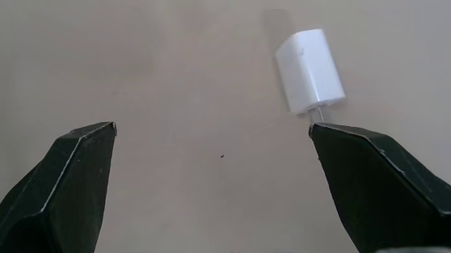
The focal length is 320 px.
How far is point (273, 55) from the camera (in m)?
0.212
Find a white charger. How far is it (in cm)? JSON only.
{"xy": [311, 82], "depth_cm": 17.6}
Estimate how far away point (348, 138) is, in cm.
8.1
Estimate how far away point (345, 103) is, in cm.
20.5
